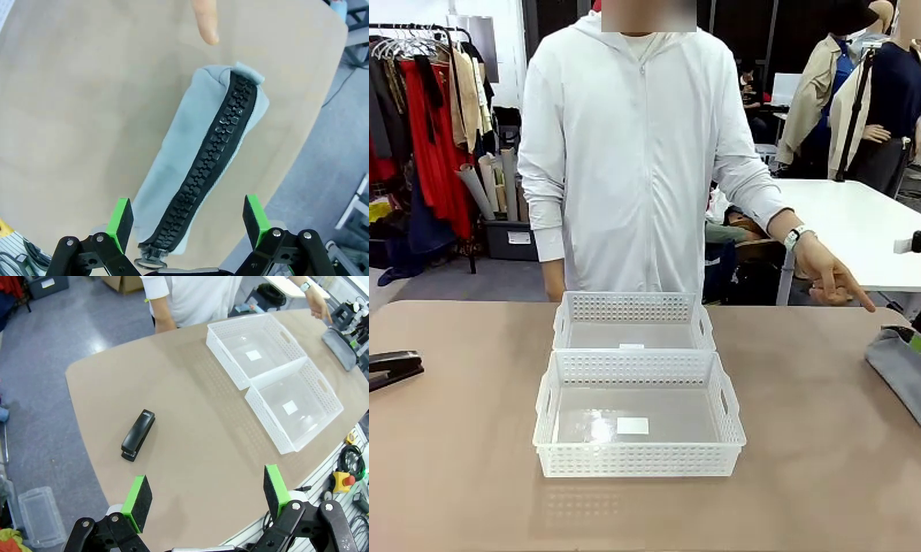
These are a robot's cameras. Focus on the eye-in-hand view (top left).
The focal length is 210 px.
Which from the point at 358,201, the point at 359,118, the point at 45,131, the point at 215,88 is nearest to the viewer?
the point at 215,88

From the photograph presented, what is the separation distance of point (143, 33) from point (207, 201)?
0.747 ft

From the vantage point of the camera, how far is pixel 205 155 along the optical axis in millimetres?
164

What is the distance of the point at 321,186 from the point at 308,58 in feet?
4.491

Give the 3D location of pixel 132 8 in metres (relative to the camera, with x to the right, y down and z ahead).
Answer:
(-0.063, -0.164, 0.215)

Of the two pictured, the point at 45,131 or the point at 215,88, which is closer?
the point at 215,88

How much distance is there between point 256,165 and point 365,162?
1658mm

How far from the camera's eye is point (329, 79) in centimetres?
23.2

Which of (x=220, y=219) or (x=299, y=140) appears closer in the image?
(x=299, y=140)

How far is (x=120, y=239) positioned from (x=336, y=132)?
151.3 cm

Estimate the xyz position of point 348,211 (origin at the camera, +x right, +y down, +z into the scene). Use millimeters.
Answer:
(1377, 586, 1296)

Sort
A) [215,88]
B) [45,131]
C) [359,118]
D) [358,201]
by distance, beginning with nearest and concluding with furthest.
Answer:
[215,88], [45,131], [359,118], [358,201]

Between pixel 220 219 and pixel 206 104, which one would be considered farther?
pixel 220 219

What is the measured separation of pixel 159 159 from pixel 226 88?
0.377 ft

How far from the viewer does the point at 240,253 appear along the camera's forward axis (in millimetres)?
1334

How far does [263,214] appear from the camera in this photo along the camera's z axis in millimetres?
110

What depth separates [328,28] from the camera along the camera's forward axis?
0.216m

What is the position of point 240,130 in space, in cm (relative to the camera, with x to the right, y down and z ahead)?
(4.4, -0.9, 16.1)

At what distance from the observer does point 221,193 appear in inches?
10.45

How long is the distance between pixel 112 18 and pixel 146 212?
0.819 feet

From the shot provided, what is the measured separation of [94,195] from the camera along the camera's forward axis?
10.51 inches

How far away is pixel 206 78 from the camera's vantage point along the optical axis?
0.207m

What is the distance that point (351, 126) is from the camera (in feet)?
3.784
